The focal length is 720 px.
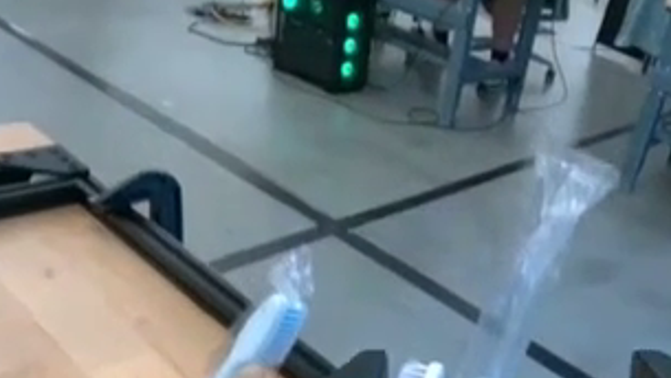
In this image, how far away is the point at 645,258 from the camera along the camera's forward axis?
8.117 feet

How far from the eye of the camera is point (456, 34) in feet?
11.123

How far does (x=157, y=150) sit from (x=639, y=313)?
1.823 m

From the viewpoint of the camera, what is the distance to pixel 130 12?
14.756 feet

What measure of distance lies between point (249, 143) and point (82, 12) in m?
1.910

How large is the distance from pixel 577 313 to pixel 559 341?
7.14 inches

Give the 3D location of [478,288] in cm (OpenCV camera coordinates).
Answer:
(44.5, 31.0, 216.3)

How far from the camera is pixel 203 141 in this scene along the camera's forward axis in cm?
293.7

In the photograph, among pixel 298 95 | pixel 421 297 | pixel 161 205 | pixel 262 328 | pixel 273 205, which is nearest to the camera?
pixel 262 328

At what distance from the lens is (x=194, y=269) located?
580 mm

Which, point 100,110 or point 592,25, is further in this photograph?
point 592,25

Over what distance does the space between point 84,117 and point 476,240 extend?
1614mm

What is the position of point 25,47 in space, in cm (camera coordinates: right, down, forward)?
(-140.7, -64.1, 365.0)

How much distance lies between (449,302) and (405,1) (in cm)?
186.2

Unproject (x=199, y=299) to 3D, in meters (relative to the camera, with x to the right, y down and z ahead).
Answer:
(-0.101, 0.086, 0.561)

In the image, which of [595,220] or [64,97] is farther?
[64,97]

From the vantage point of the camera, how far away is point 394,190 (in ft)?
8.994

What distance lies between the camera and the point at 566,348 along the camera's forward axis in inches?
76.60

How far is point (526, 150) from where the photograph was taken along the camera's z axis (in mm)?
3279

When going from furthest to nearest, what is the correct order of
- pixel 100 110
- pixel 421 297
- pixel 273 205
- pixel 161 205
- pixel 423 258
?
pixel 100 110
pixel 273 205
pixel 423 258
pixel 421 297
pixel 161 205

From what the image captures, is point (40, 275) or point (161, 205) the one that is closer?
point (40, 275)

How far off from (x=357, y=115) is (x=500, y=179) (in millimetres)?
799

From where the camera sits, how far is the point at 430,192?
2.755m
